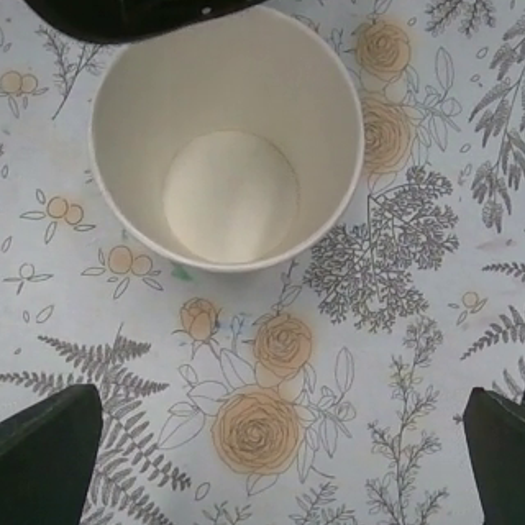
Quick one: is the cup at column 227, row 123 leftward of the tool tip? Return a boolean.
True
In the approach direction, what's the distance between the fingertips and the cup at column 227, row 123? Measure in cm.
17.2
